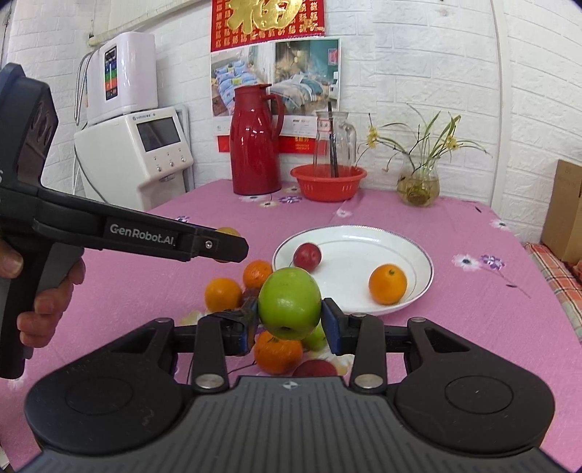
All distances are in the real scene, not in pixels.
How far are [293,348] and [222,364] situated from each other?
162 mm

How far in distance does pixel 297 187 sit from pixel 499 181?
570mm

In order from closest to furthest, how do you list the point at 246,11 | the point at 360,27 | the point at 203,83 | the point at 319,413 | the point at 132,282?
the point at 319,413 → the point at 132,282 → the point at 360,27 → the point at 246,11 → the point at 203,83

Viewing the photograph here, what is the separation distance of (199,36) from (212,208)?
0.603 metres

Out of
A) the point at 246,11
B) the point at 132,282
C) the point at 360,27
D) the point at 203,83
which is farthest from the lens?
the point at 203,83

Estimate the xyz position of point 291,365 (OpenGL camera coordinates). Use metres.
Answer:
(0.000, -0.109, -0.211)

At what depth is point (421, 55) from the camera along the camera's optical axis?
51.2cm

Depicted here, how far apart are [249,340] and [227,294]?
0.183 metres

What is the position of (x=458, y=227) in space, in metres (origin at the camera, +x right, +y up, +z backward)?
(0.335, 0.018, -0.469)

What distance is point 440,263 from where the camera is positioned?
0.362 metres

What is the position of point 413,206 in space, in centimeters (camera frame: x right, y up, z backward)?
(28.2, 6.9, -58.2)

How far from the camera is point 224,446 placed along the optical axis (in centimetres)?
3.7

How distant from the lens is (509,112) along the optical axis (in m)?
0.471

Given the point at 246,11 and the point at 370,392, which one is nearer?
the point at 370,392

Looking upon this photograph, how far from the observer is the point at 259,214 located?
1.882 ft

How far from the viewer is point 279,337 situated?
0.131 meters

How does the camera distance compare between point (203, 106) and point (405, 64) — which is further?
point (203, 106)

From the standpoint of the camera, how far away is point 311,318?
12.7cm

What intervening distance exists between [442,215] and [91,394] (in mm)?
625

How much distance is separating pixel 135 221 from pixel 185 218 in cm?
48.8

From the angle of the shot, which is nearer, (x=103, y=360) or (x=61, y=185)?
(x=103, y=360)

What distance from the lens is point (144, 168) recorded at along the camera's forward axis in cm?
67.8

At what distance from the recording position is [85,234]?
89mm
